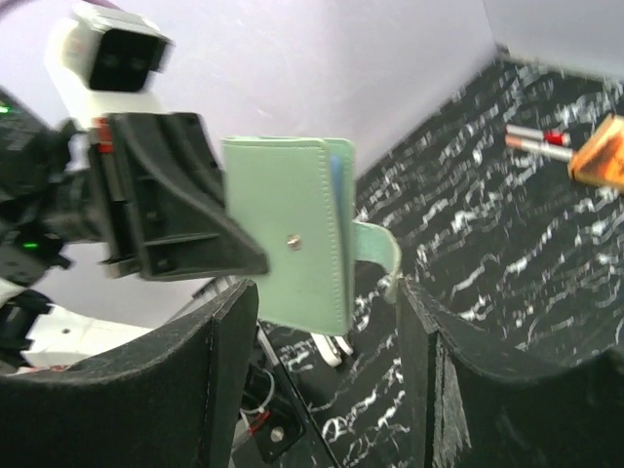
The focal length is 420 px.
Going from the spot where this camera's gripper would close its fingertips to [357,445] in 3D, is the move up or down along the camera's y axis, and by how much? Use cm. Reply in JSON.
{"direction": "down", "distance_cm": 24.2}

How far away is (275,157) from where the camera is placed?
0.686 ft

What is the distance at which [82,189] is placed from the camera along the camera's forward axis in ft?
0.95

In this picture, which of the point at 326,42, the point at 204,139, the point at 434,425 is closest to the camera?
the point at 434,425

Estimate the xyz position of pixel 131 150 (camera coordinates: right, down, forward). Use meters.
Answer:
(-0.103, -0.048, 0.251)

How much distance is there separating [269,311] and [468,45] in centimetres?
83.5

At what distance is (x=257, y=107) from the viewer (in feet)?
2.44

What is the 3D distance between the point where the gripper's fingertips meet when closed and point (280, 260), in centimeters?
8.2

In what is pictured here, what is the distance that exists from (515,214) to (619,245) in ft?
0.46

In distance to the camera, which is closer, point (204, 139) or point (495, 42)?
point (204, 139)

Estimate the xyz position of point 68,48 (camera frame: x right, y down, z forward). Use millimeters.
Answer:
(-138, -106, 252)

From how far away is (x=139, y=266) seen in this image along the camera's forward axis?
0.26m

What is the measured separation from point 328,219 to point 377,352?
425 millimetres

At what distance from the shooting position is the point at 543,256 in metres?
0.53

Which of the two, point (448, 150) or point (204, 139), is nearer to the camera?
point (204, 139)

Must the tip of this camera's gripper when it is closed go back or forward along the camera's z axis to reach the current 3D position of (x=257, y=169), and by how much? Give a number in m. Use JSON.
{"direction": "forward", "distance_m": 0.070}

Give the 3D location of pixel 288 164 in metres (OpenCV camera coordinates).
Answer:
(-0.011, -0.033, 0.206)

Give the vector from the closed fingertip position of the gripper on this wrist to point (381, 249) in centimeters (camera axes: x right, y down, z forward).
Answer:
(3.1, -1.1, 6.5)

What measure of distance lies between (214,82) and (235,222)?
1.729ft

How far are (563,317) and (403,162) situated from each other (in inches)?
16.54

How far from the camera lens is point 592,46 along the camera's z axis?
67.3 centimetres

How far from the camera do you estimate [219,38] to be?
0.67 metres

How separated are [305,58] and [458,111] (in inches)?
12.27

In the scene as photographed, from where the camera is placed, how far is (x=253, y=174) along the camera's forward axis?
0.727 feet

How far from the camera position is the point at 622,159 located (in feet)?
1.76

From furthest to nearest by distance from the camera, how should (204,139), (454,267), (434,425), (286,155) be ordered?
(454,267), (204,139), (286,155), (434,425)

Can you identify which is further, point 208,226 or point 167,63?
point 167,63
